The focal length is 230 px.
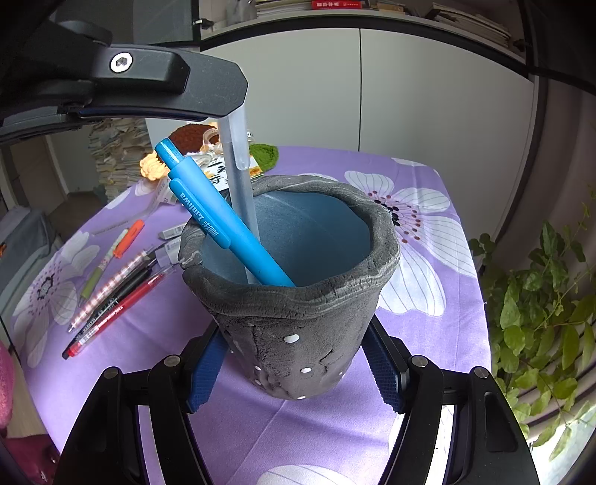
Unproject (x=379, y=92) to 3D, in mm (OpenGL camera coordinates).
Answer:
(217, 423, -460)

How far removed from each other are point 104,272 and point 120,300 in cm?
7.3

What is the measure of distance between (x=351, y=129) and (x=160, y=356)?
25.64 inches

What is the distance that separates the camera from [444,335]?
135mm

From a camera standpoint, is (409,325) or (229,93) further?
(409,325)

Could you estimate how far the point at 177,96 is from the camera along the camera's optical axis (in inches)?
1.74

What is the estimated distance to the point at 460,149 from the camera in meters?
0.47

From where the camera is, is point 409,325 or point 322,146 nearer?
point 409,325

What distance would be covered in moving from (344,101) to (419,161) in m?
0.27

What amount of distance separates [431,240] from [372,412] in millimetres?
181

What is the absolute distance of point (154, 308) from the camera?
0.548 ft

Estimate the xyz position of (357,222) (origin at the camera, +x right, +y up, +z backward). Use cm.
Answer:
(2.3, 1.2, -8.3)

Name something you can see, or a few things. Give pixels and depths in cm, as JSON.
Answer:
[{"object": "blue pen", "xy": [216, 220], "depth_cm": 7.1}, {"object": "grey pen cup", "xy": [294, 321], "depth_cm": 5.4}, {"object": "white pen", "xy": [240, 187], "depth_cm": 7.9}, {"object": "purple floral tablecloth", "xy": [417, 291], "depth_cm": 16.8}]

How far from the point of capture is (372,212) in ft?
0.26

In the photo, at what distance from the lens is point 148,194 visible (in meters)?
0.34

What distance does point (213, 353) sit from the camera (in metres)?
0.09

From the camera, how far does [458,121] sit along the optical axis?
420mm

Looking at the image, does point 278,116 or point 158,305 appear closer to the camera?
point 158,305
